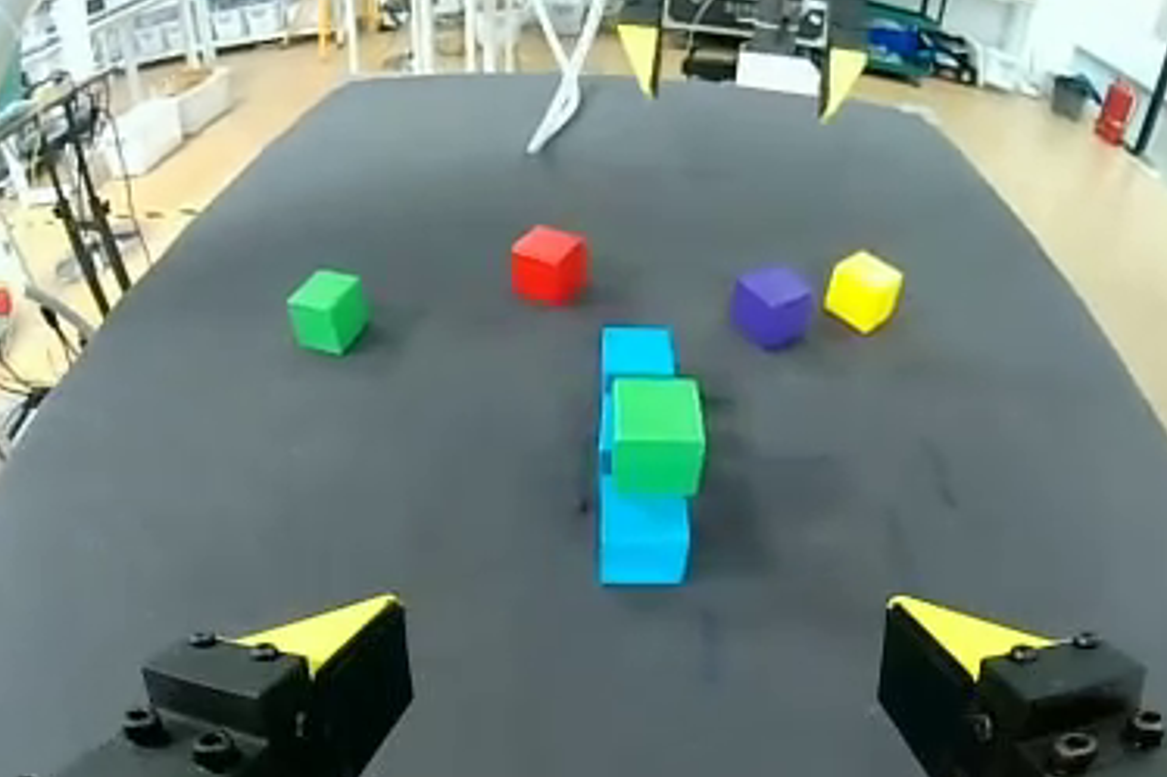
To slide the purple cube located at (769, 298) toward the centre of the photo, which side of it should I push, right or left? right
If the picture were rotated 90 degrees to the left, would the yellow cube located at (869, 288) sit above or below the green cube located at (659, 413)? above
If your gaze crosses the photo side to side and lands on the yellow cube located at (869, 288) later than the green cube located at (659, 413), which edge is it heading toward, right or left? right
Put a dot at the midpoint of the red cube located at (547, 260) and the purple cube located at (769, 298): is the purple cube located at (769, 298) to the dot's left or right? right
